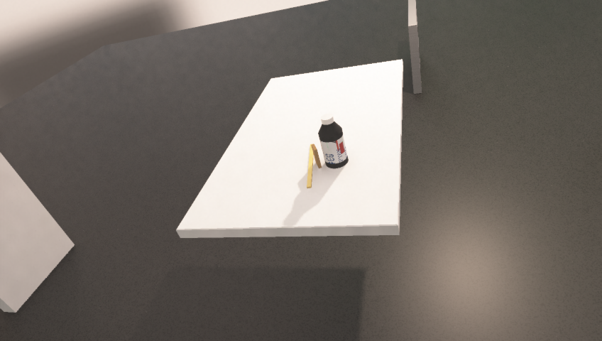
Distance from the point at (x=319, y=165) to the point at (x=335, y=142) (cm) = 8.3
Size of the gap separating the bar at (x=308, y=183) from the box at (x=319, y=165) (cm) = 0.7
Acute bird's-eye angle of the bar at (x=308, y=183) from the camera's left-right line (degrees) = 86
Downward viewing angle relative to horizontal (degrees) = 34
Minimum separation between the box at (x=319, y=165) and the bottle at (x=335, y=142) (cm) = 1.2
